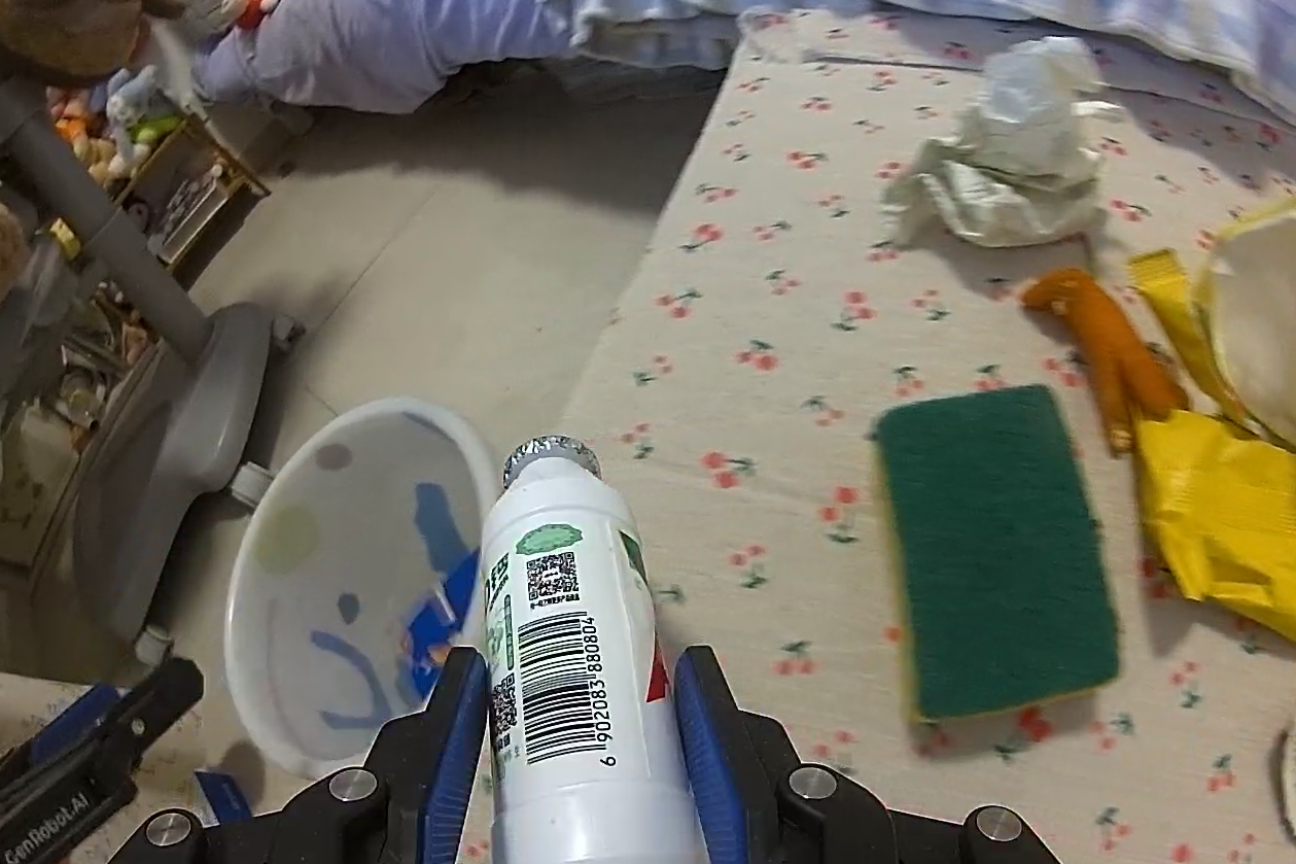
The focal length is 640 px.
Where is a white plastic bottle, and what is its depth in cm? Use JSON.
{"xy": [598, 845], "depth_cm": 8.7}
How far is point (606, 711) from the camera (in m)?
0.102
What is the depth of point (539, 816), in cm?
9.3
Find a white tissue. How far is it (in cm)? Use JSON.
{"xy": [1016, 176], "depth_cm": 16.4}
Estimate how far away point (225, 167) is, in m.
1.258
